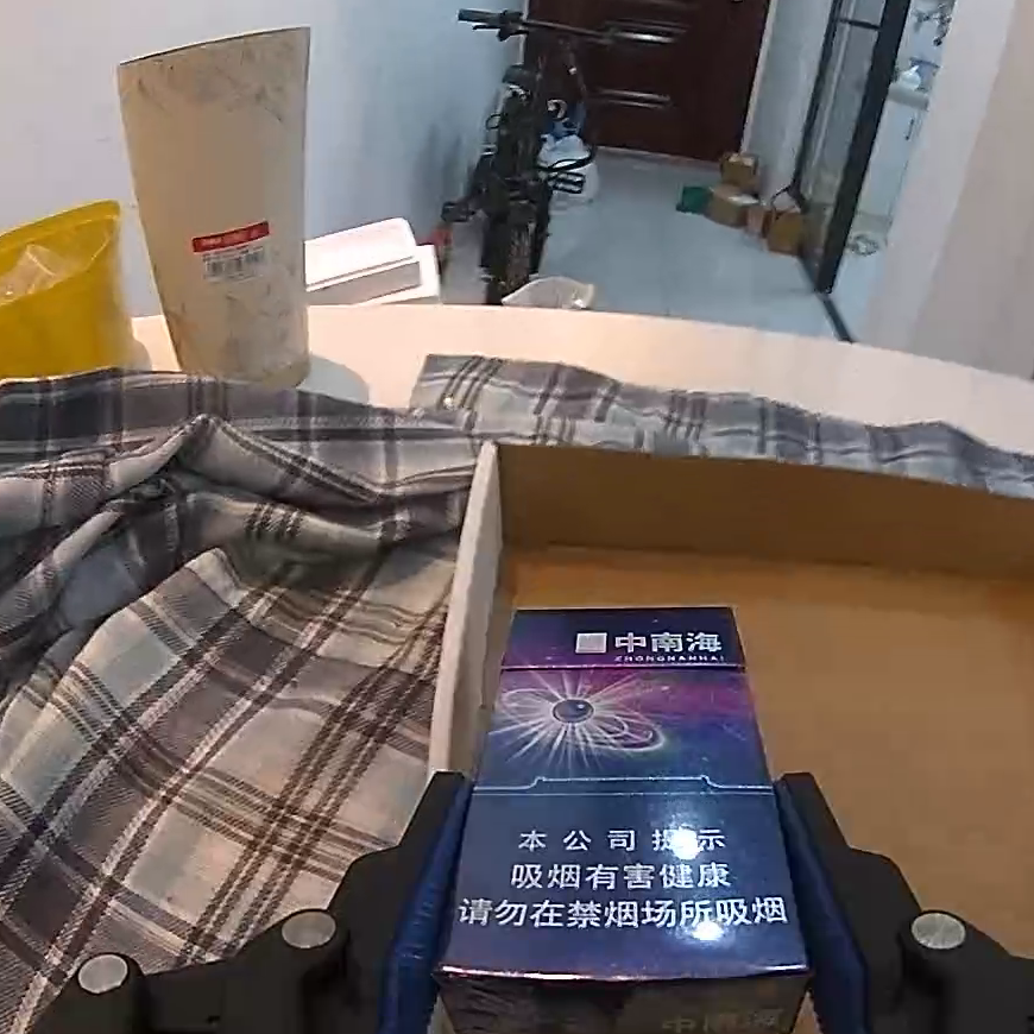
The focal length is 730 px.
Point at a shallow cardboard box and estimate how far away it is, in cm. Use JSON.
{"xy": [996, 703], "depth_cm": 22.3}
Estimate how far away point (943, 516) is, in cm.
24.0
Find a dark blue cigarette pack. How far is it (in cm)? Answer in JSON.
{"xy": [620, 901], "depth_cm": 9.3}
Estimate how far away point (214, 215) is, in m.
0.22
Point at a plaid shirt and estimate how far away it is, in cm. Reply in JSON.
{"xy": [65, 670], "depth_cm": 17.1}
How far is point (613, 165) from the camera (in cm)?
320.8
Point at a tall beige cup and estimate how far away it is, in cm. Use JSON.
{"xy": [210, 118], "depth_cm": 19.4}
